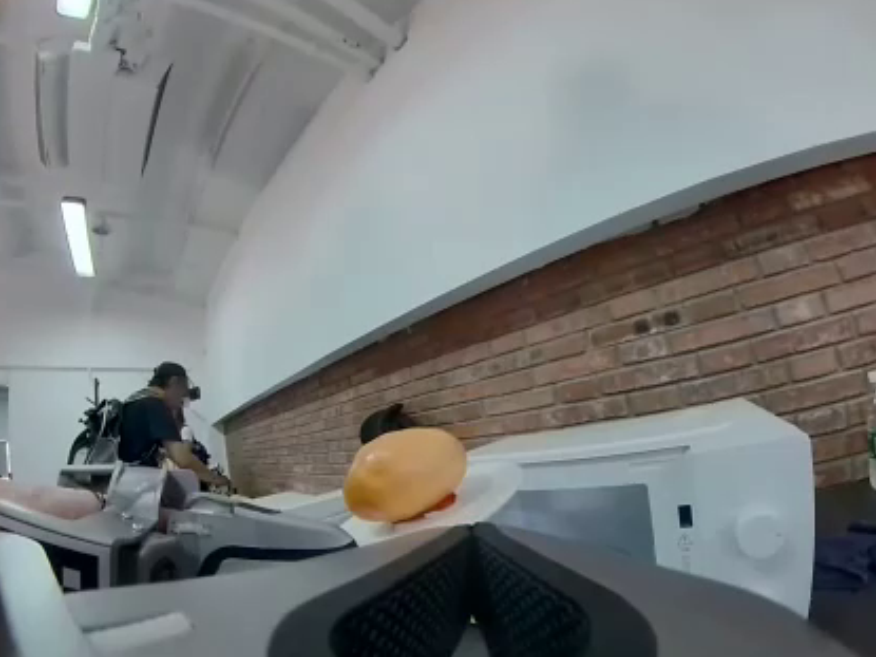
Operator: How about the food near (402, 476), does it exceed 5 centimetres across? Answer in JSON.
Robot: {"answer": true}
Operator: What's the distance from my viewpoint to the food near (402, 476), in cm? Answer in JSON.
Robot: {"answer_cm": 20.6}
